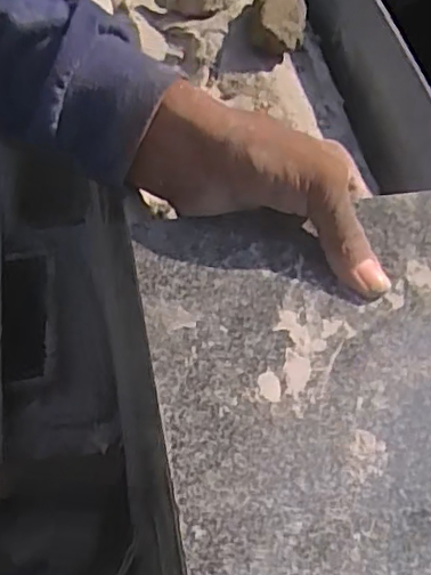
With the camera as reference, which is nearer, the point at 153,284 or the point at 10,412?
the point at 153,284

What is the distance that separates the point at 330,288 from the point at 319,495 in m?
0.107

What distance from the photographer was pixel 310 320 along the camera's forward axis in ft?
1.077

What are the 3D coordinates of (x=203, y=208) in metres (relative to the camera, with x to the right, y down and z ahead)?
(-0.007, -0.041, 0.349)

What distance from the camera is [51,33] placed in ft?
1.106

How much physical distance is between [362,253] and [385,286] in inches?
0.83

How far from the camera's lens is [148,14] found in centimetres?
52.0

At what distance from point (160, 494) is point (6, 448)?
0.287m

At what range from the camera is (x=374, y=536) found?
0.896 ft

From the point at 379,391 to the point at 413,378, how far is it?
19mm

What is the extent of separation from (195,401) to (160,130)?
0.445ft

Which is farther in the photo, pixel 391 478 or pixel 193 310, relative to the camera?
pixel 193 310

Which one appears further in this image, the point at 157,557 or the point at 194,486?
the point at 157,557

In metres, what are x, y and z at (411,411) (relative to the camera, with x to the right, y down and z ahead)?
(0.089, 0.057, 0.306)

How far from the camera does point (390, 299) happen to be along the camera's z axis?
338 mm

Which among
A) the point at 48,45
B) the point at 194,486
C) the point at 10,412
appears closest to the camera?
the point at 194,486

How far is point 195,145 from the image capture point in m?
0.331

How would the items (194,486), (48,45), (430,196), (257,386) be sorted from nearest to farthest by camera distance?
(194,486) < (257,386) < (48,45) < (430,196)

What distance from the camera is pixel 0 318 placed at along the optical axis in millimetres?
1181

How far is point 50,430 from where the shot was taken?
3.755ft

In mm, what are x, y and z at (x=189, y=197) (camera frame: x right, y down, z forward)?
(-14, -47, 347)

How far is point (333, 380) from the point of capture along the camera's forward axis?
1.020 ft

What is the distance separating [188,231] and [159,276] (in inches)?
1.34
